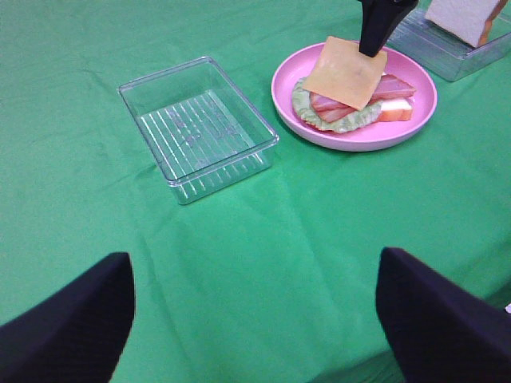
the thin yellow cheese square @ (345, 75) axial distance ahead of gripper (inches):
15
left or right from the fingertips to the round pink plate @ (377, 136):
right
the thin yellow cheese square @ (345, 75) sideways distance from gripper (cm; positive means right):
+12
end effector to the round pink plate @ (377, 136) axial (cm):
37
